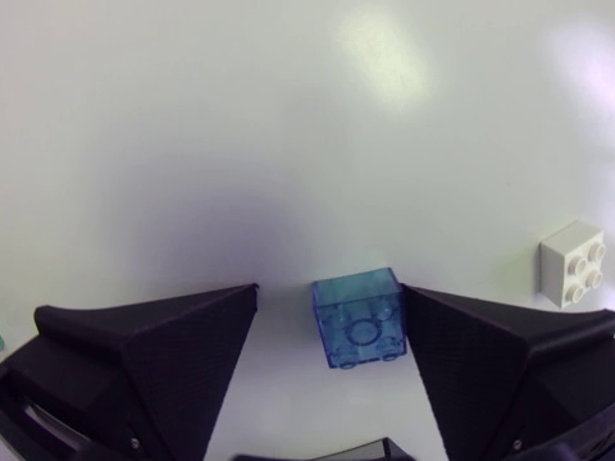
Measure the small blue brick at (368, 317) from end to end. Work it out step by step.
Physical span ≈ 3.2 cm
Endpoints: (318, 327), (401, 311)
Apparent span = √((401 − 318)² + (327 − 311)²) = 85 px
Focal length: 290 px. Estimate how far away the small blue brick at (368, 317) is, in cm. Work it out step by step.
Depth = focal length × physical span ÷ apparent span = 290 × 3.2 ÷ 85 = 10.9 cm
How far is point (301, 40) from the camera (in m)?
0.089
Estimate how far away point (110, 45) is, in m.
0.082
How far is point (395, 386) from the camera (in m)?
0.131
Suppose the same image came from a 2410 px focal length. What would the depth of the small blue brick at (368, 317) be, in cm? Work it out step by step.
Depth = focal length × physical span ÷ apparent span = 2410 × 3.2 ÷ 85 = 90.7 cm
